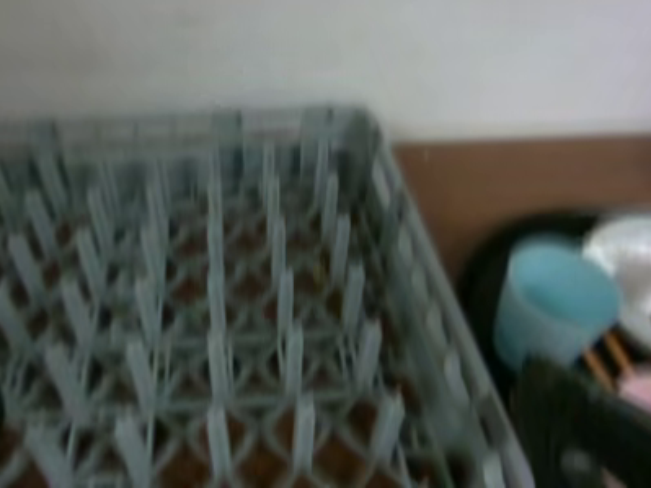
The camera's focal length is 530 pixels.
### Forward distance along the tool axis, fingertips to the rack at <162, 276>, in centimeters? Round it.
~33 cm

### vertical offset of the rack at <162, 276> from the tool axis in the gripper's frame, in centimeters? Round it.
21 cm down

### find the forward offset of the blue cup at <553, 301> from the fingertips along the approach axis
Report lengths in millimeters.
~274 mm

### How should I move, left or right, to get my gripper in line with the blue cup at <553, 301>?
right

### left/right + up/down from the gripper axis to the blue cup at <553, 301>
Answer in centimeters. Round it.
24 cm right; 19 cm down

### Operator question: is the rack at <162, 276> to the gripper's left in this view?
yes

